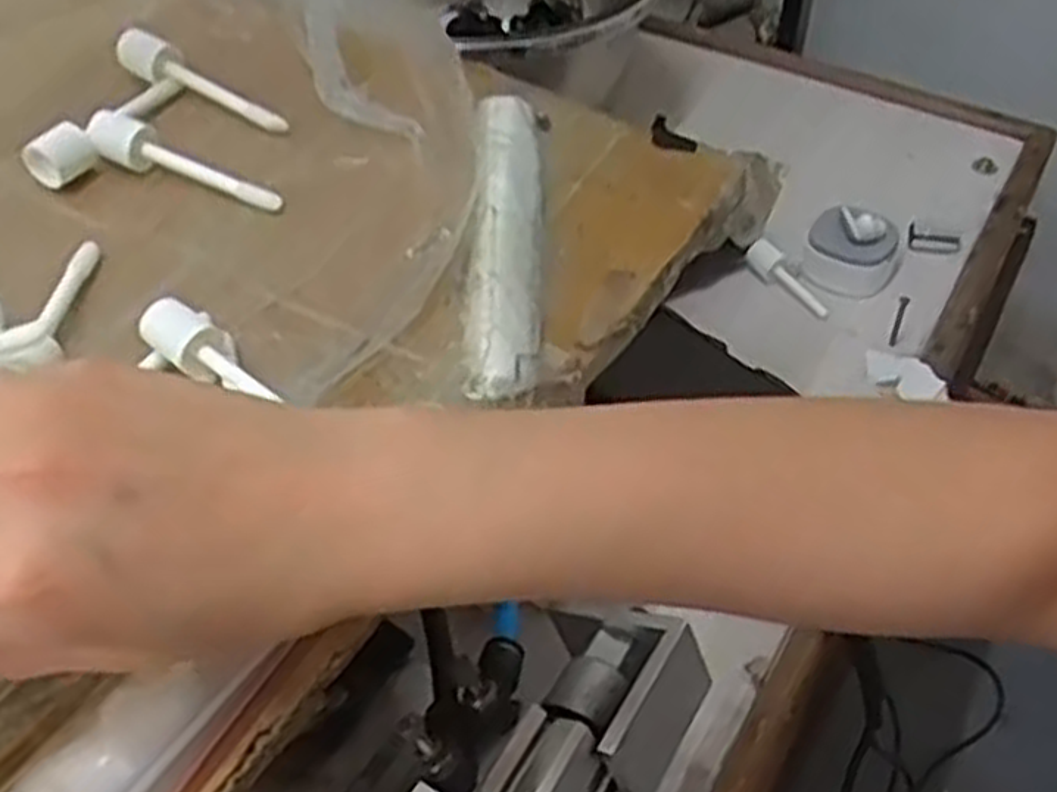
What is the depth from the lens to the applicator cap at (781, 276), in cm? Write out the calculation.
Opposite edges: (749, 245), (826, 318)
Actual size across the line of sight ≈ 6.6 cm
Size in pixels = sqrt((826 - 749)^2 + (318 - 245)^2) = 106 px
Focal length ≈ 1090 px
Distance = focal length * actual size / size in pixels = 1090 * 6.6 / 106 = 67.9 cm
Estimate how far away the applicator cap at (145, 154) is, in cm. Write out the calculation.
Opposite edges: (92, 116), (278, 213)
Actual size across the line of sight ≈ 8.4 cm
Size in pixels = sqrt((278 - 92)^2 + (213 - 116)^2) = 210 px
Distance = focal length * actual size / size in pixels = 1090 * 8.4 / 210 = 43.6 cm
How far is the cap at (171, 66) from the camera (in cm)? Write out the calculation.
Opposite edges: (120, 35), (280, 134)
Actual size across the line of sight ≈ 8.1 cm
Size in pixels = sqrt((280 - 120)^2 + (134 - 35)^2) = 188 px
Distance = focal length * actual size / size in pixels = 1090 * 8.1 / 188 = 47.0 cm
